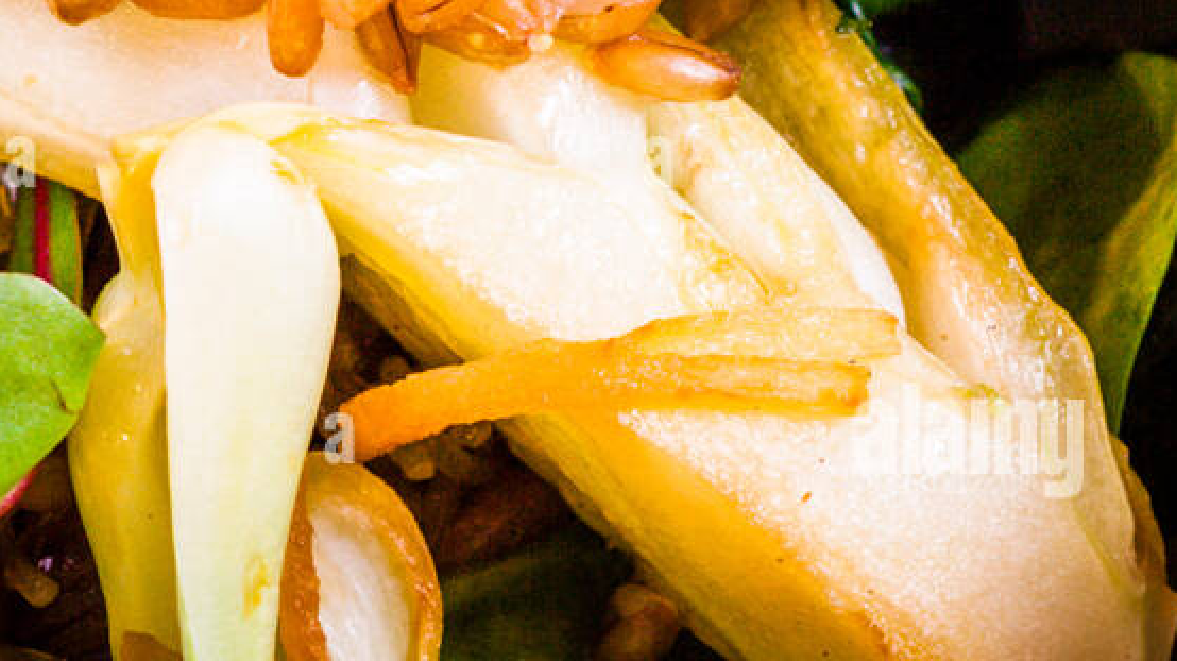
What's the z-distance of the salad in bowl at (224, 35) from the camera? 19.3 cm
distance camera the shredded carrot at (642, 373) 17.9 cm
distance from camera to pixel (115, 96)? 19.4 cm
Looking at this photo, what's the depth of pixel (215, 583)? 17.6 cm
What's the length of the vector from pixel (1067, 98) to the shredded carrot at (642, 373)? 4.5 cm
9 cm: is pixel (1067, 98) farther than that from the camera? yes
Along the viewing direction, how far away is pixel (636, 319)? 18.5 cm
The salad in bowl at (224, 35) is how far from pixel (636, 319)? 2.9 cm
